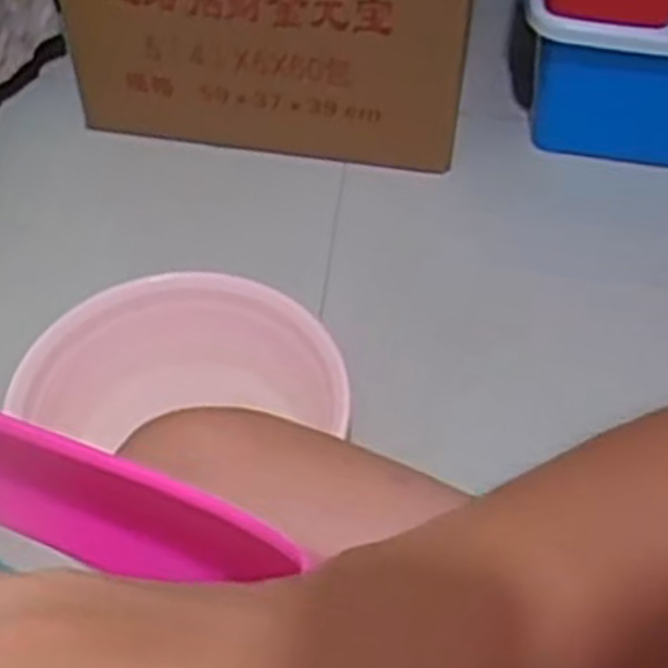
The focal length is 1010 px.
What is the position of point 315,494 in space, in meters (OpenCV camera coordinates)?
(-0.008, 0.076, 0.489)

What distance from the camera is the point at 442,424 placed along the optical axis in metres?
1.463

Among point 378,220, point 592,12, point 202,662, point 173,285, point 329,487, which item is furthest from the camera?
point 378,220

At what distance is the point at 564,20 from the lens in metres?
1.201

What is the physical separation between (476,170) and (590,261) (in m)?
0.212

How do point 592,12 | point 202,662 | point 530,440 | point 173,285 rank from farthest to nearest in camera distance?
point 530,440
point 592,12
point 173,285
point 202,662

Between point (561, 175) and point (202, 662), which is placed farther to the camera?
point (561, 175)

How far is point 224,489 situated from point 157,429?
0.250 feet

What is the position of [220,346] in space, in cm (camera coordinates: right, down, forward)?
(-12.1, 1.2, 109.7)

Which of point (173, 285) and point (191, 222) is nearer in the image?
point (173, 285)

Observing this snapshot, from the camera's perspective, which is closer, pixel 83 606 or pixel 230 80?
pixel 83 606

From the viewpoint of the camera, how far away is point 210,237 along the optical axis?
4.652ft

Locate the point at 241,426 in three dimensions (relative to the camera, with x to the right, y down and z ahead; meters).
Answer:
(-0.048, 0.048, 0.543)

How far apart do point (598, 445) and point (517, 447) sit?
1179 millimetres

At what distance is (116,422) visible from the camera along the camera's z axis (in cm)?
106.3

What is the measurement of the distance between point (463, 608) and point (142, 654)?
0.072m

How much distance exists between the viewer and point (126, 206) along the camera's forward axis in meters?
1.420

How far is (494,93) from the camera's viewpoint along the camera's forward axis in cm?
146.6

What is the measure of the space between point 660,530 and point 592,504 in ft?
0.068

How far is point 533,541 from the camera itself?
0.255m

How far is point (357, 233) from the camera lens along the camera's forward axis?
135.5 cm

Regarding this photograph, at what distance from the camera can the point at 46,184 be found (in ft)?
4.610

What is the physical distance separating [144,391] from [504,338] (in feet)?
1.894
